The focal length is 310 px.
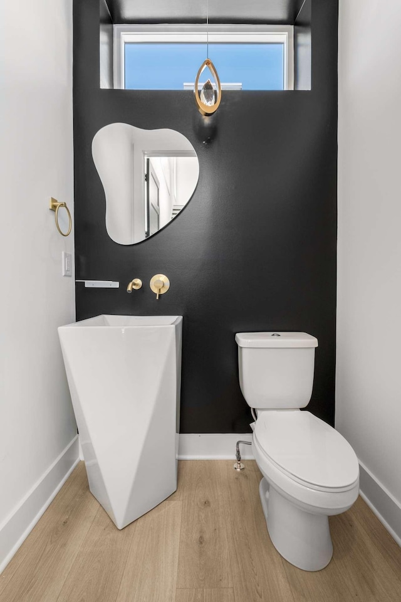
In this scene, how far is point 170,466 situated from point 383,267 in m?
1.25

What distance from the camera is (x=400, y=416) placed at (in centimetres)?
118

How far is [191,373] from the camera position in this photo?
5.58ft

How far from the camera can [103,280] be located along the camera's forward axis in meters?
1.69

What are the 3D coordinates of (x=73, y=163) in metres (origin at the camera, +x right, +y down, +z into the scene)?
(-0.69, -0.75, 1.68)

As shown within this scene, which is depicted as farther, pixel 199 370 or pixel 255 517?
pixel 199 370

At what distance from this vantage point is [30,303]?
49.7 inches

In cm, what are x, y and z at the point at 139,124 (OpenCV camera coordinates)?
(-33, -95, 166)

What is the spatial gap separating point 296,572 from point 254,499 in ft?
1.15

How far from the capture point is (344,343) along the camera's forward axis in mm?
1607

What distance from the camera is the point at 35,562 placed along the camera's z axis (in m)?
1.07

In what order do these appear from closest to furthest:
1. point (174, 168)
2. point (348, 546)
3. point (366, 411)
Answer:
point (348, 546) → point (366, 411) → point (174, 168)

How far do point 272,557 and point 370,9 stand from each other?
89.8 inches

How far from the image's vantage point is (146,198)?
166cm

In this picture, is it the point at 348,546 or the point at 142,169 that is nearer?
the point at 348,546

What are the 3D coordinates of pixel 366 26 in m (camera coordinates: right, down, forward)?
(0.75, -1.24, 1.39)

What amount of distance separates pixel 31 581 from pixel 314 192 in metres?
2.03

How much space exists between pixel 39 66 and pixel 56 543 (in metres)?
1.93

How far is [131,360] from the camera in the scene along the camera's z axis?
1160mm

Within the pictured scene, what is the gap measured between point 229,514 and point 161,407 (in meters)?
0.56

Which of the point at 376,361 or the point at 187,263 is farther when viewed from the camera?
the point at 187,263

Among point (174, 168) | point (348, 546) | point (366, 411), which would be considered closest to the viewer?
point (348, 546)

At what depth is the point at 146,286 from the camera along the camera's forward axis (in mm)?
1678
